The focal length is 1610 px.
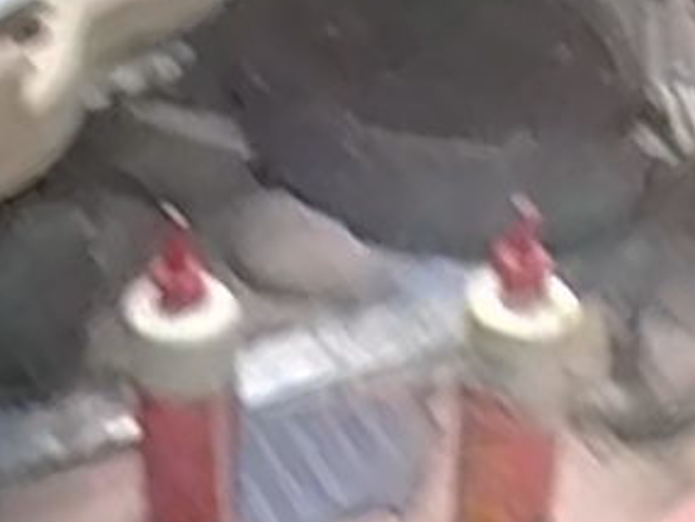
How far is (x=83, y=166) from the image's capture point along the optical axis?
1384 mm

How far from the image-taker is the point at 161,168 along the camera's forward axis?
4.595ft

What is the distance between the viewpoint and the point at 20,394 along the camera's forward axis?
1136 mm

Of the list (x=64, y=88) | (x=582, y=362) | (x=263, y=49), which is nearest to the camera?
(x=64, y=88)

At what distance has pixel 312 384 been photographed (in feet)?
3.909

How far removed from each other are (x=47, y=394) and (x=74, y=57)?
11.23 inches

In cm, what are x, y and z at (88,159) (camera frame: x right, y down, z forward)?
(-22.3, -8.8, 137.6)

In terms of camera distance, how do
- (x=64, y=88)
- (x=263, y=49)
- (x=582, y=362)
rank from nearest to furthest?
(x=64, y=88), (x=582, y=362), (x=263, y=49)

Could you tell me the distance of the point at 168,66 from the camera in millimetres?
1046

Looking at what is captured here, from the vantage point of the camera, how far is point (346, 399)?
119.4 cm

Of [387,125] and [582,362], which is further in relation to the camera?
[387,125]

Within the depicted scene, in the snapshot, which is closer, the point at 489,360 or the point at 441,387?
the point at 489,360

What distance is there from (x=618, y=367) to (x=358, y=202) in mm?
359

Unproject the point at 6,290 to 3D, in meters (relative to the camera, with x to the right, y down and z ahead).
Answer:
(-0.246, 0.021, 1.154)

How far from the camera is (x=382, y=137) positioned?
4.641 feet

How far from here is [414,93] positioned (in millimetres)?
1392

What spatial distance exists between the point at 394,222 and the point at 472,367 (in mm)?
497

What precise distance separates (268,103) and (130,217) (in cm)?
21.5

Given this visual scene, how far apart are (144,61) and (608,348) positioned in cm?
39.1

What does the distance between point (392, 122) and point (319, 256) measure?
5.58 inches

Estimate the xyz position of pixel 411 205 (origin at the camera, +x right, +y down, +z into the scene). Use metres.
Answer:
(0.057, -0.050, 1.442)

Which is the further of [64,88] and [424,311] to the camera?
[424,311]

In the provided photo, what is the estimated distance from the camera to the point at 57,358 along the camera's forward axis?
1168 millimetres
